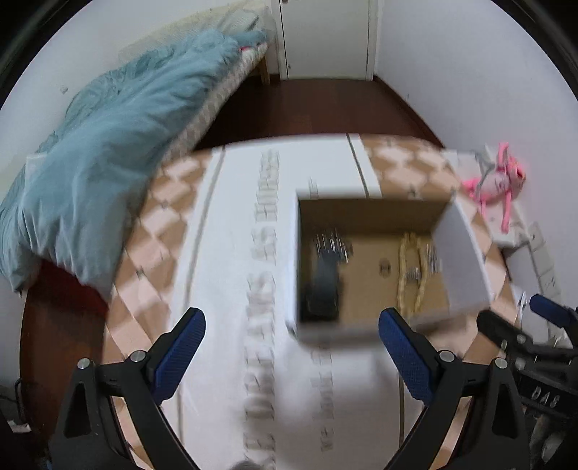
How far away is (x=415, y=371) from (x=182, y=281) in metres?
0.247

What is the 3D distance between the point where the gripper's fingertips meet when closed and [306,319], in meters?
0.064

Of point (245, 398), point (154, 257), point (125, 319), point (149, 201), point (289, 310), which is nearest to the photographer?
point (289, 310)

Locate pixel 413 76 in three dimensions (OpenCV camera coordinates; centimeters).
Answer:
(83.0, -114.9, 99.7)

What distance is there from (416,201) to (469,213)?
16.1cm

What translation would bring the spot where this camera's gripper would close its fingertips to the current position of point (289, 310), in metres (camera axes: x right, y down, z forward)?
(-0.001, 0.009, 0.014)

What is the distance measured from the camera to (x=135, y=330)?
0.678 ft

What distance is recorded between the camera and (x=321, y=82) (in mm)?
1632

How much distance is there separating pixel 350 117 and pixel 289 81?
0.955 meters

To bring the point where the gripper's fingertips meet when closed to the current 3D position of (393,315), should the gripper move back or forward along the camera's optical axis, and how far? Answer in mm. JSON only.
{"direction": "back", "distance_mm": 35}

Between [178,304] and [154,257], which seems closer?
[178,304]

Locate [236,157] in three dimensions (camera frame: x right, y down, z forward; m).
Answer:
(-0.092, -0.151, 0.349)

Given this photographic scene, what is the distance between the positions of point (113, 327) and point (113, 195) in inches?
7.39

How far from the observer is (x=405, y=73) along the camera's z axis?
1.071 m

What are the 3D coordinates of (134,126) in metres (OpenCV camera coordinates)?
(-0.280, -0.215, 0.281)

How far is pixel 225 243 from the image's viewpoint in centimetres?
26.2

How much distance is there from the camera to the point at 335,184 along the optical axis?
298mm

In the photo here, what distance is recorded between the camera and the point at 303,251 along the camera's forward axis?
0.244 m

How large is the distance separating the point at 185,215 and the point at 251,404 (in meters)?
0.255

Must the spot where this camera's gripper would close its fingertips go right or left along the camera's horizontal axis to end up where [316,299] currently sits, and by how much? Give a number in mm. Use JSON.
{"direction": "right", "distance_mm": 21}

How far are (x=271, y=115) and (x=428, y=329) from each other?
1.477 metres

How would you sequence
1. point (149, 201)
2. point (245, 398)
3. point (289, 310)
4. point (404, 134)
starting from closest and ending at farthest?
point (289, 310)
point (245, 398)
point (149, 201)
point (404, 134)

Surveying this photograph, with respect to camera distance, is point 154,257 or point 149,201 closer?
point 154,257

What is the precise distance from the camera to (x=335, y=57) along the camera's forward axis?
1487mm

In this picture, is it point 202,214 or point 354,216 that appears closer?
point 354,216

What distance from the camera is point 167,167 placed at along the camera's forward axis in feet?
1.184

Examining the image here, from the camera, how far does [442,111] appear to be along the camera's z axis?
2.739 ft
